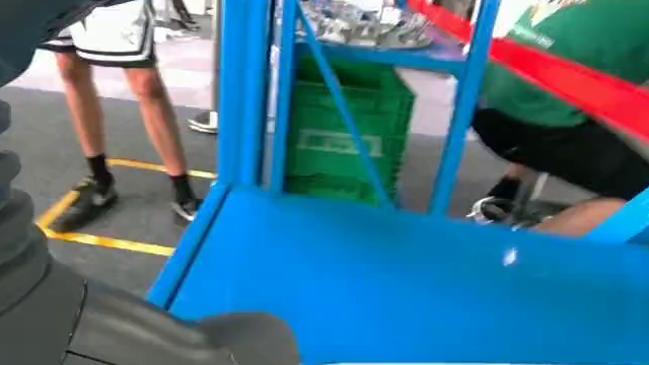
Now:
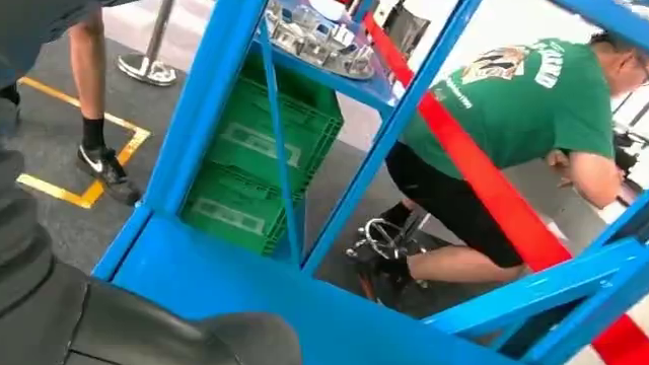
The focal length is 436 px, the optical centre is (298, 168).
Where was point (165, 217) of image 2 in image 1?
[244, 188]
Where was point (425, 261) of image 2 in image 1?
[552, 223]
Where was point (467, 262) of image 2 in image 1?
[604, 213]
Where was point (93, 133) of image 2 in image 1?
[181, 187]
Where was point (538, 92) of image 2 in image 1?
[628, 2]
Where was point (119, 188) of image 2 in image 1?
hidden
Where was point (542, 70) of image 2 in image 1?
out of view
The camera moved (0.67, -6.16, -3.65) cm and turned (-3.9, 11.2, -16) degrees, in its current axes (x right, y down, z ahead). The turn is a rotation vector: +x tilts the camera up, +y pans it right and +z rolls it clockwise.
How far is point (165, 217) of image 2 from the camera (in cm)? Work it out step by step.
Same point in image 1: (244, 188)
Lens distortion: small
With the camera's turn undone = (244, 188) rotated by (3.9, -11.2, 16) degrees = (156, 130)
Shift in y = 130 - 217 = -87 px
Pixels from centre = 130 - 168 = -38 px
Depth = (focal length * move down - pixels from centre * move ahead) / shift = (436 * (-6.16) - (-38) * (-3.65)) / (-87) = (-2685.76 - 138.7) / (-87) = -2824.46 / (-87) = 32.5 cm
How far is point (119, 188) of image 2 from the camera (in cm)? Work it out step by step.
Same point in image 1: hidden, so can't triangulate
Estimated depth: about 136.3 cm
